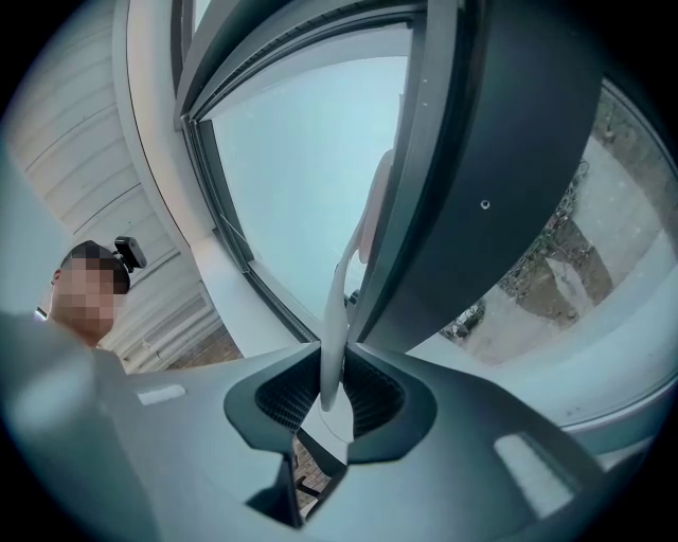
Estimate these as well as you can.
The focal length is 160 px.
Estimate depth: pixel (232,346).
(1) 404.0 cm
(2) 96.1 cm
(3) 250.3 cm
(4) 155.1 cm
(4)

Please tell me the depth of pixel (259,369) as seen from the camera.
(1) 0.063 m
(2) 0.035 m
(1)

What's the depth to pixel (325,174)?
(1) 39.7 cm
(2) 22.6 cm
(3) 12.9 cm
(2)

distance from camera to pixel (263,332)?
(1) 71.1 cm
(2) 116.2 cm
(1)

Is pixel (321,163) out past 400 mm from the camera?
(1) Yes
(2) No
(2)

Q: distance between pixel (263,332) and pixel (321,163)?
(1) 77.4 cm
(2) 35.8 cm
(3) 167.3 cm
(1)

